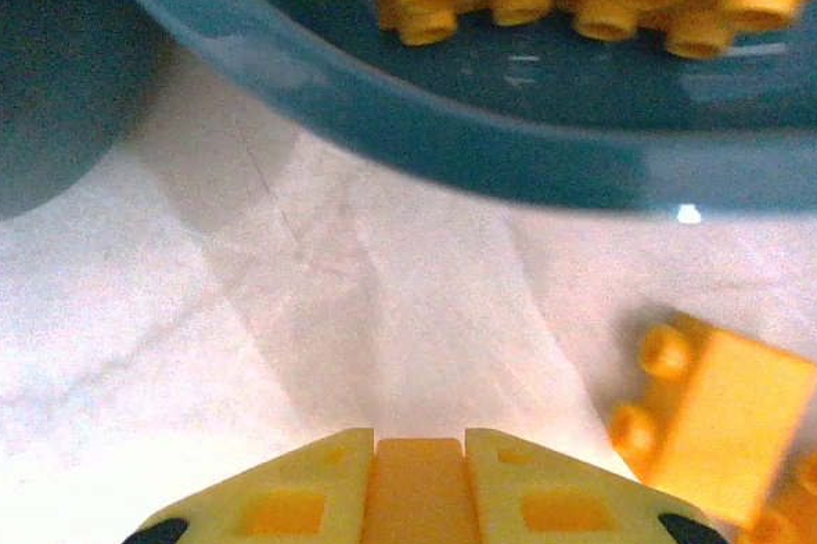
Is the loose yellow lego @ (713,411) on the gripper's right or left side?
The loose yellow lego @ (713,411) is positioned to the gripper's right.
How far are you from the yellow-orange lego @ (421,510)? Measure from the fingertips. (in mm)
From the fingertips, the distance to the yellow-orange lego @ (421,510) comes to 24 mm.
